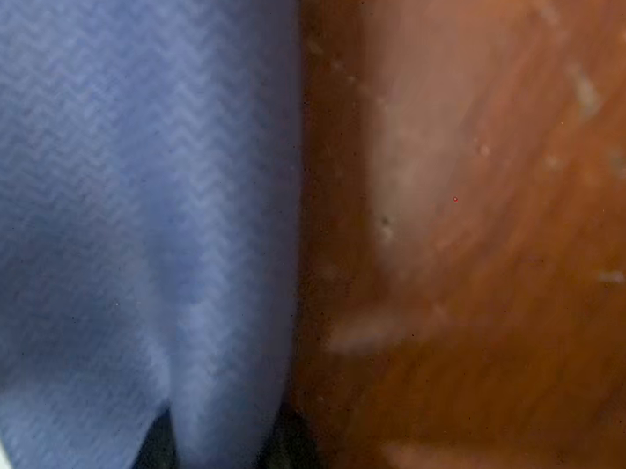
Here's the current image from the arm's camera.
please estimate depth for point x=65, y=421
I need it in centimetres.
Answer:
9.8 centimetres.
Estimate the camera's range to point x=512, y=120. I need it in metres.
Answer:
0.065 metres.
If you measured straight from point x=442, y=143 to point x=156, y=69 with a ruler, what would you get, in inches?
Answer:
1.3 inches.
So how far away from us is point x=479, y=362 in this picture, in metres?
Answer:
0.080 metres.
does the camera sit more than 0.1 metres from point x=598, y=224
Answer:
No.
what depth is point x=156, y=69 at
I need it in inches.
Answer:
2.4 inches.
